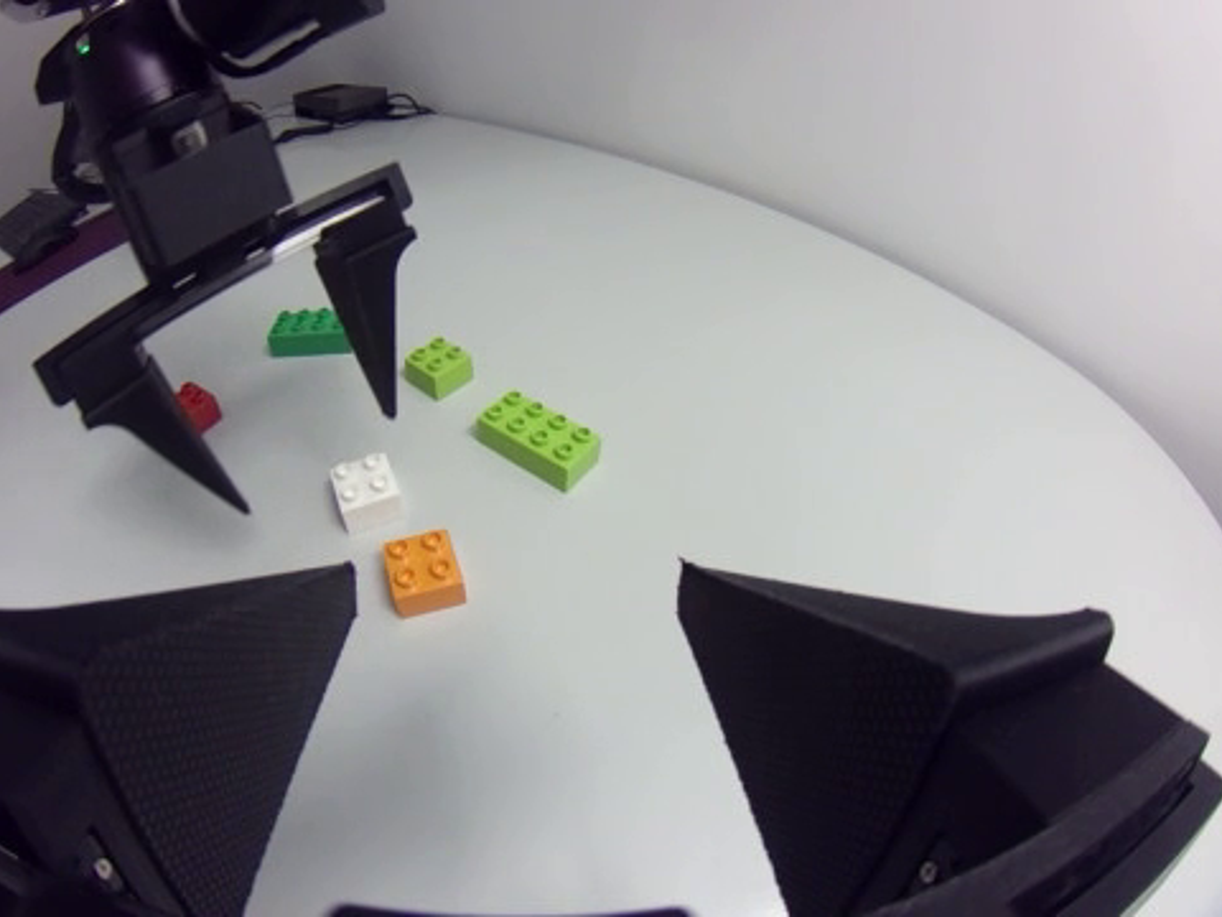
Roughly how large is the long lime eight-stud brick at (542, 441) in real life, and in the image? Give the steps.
True span ≈ 6.6 cm
Edge pixels: (486, 409), (590, 468)
Span in the image = √((590 − 486)² + (468 − 409)²) = 120 px
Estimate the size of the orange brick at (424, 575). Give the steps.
True span ≈ 3.5 cm
Edge pixels: (414, 535), (433, 609)
Span in the image = √((433 − 414)² + (609 − 535)²) = 76 px
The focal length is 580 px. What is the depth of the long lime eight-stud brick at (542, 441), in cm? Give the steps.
Depth = focal length × true span ÷ span in the image = 580 × 6.6 ÷ 120 = 31.9 cm
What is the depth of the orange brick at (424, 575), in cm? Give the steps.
Depth = focal length × true span ÷ span in the image = 580 × 3.5 ÷ 76 = 26.7 cm
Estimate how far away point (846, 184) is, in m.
0.551
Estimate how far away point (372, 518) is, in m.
0.284
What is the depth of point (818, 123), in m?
0.535
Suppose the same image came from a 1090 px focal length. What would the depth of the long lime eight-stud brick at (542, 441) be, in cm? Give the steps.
Depth = focal length × true span ÷ span in the image = 1090 × 6.6 ÷ 120 = 60.0 cm
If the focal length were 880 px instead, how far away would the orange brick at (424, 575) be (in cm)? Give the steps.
Depth = focal length × true span ÷ span in the image = 880 × 3.5 ÷ 76 = 40.5 cm
